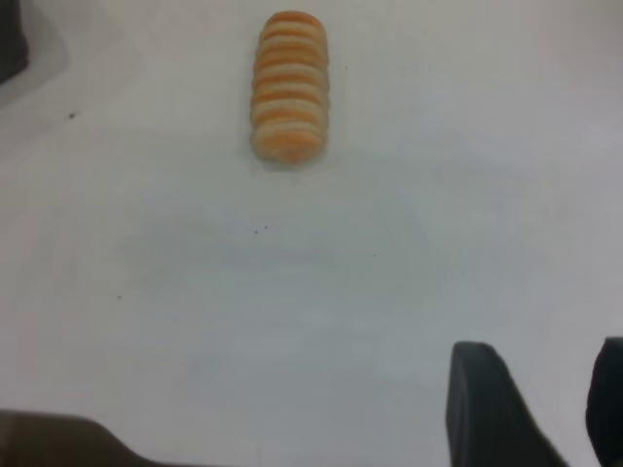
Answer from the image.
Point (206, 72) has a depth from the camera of 53.5cm.
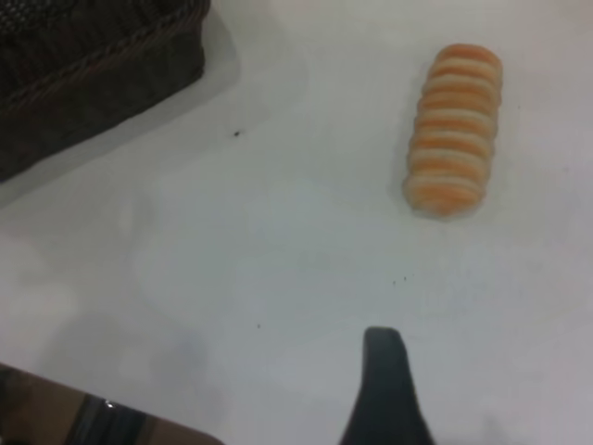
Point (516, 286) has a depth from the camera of 42.8cm.
